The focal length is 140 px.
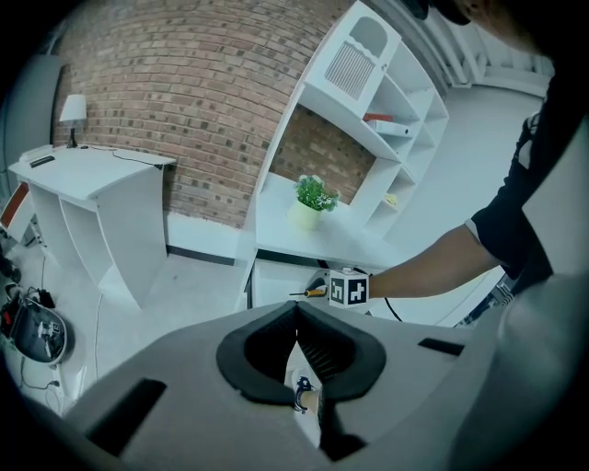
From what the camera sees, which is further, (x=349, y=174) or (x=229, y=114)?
(x=349, y=174)

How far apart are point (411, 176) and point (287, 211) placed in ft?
2.943

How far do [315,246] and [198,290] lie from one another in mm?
907

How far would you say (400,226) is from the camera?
1089 mm

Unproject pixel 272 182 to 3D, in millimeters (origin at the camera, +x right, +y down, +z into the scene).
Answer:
(-124, -290, 756)

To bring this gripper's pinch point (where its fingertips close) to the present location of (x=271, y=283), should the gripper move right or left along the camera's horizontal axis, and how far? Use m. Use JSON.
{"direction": "left", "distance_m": 0.095}

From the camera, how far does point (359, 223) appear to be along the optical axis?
919 millimetres

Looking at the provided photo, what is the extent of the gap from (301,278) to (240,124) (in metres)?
0.874

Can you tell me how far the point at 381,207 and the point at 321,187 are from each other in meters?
0.841

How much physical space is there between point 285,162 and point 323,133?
12.24 inches

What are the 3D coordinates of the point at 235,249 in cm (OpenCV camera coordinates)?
(-48.6, 13.2, 107.9)

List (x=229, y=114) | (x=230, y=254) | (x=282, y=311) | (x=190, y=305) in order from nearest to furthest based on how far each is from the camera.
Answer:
(x=282, y=311)
(x=229, y=114)
(x=190, y=305)
(x=230, y=254)

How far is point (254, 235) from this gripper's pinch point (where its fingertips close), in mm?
286

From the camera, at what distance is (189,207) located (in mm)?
823

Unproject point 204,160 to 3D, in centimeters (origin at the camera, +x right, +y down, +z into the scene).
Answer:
(-54.5, -44.4, 70.0)

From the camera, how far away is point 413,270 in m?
0.205

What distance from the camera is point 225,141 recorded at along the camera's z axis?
26.50 inches

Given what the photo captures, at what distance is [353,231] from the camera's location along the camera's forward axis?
2.536ft

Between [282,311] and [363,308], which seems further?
[363,308]

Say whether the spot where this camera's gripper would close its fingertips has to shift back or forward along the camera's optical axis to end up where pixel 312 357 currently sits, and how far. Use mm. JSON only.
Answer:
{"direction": "back", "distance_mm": 35}

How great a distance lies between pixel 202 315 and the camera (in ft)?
2.324

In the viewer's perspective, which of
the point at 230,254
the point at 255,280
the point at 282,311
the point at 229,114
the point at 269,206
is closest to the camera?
the point at 282,311

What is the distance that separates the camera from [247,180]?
84.1 cm

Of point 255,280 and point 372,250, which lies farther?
point 372,250

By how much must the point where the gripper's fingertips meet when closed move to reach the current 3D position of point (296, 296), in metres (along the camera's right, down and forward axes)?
(-0.001, 0.182, 0.381)

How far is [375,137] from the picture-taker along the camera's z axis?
57.6 centimetres

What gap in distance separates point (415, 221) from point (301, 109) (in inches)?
48.06
